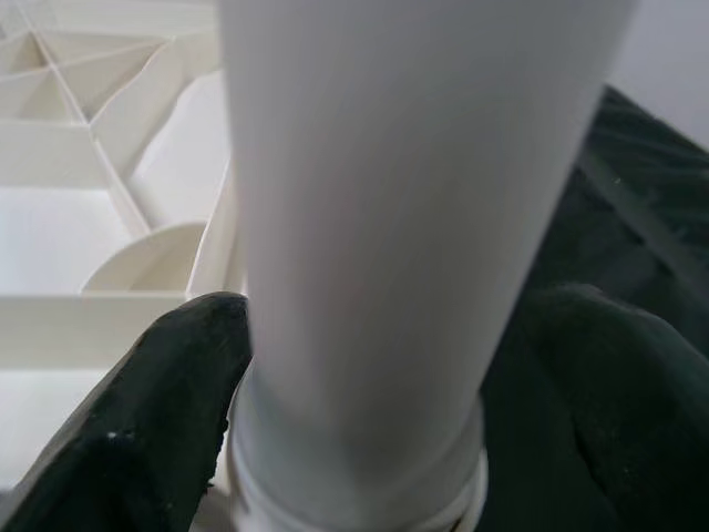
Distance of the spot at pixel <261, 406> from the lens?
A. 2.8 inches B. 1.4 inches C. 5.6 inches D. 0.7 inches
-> A
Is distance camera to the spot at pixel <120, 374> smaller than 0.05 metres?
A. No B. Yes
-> A
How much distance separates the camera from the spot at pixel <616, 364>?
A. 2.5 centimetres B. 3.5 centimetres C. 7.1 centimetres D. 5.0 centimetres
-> C
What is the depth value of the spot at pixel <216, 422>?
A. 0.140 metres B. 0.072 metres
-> B
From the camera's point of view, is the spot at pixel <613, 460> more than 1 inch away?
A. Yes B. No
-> A
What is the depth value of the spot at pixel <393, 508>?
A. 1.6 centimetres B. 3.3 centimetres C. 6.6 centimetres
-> C
